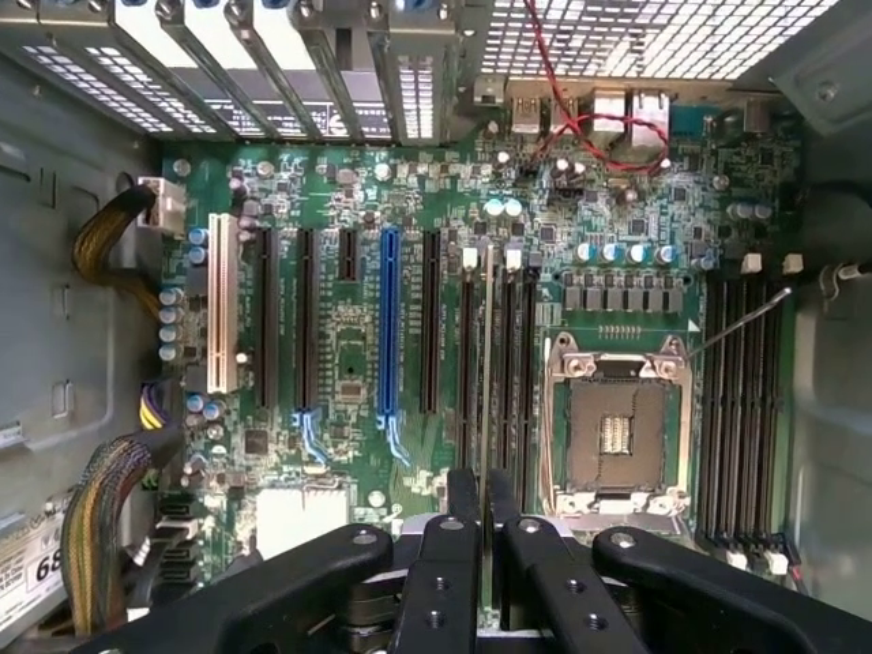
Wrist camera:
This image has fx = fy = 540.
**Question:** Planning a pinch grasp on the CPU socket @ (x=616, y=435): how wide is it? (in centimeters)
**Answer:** Something like 7.6 centimeters.

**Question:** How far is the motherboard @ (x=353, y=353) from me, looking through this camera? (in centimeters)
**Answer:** The camera is 26.7 centimeters from the motherboard @ (x=353, y=353).

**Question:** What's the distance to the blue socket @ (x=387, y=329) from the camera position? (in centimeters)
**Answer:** 25.7 centimeters, roughly.

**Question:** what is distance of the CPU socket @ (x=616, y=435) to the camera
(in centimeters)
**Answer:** Estimated at 27.0 centimeters.

